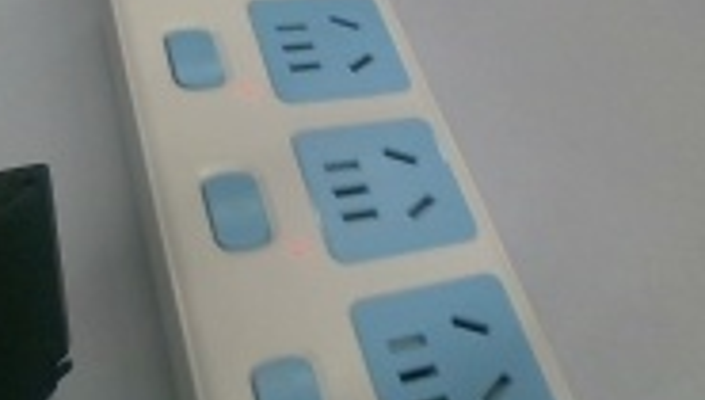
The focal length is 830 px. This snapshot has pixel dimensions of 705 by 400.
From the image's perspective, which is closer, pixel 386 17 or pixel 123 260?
pixel 123 260

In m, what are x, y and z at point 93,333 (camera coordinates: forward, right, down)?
(0.182, -0.055, 0.028)

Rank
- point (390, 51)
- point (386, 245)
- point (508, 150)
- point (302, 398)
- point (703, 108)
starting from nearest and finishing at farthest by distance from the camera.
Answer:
point (302, 398), point (386, 245), point (390, 51), point (508, 150), point (703, 108)

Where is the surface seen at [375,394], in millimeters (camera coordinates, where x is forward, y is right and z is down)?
(159, 5, 36)

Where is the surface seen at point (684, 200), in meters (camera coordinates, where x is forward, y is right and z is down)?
(0.240, 0.098, 0.000)

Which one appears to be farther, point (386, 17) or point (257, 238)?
point (386, 17)

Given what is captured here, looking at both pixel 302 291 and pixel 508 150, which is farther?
pixel 508 150

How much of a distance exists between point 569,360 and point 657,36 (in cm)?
13.4

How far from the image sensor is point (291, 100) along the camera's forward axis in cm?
19.2

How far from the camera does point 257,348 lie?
0.16 m

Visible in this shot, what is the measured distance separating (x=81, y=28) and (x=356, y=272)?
0.362 ft

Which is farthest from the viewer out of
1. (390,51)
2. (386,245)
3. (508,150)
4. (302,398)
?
(508,150)

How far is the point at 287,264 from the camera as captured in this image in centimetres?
17.0

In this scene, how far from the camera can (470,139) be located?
0.773 ft

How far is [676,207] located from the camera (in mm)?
238

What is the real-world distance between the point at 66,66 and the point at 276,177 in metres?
0.07

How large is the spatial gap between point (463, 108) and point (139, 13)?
0.10m

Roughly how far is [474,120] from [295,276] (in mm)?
94

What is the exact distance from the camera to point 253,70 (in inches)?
7.71

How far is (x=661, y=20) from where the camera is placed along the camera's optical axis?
0.28 metres

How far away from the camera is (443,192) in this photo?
0.19 metres

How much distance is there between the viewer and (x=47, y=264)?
0.271 feet

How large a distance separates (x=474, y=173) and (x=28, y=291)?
0.536 ft
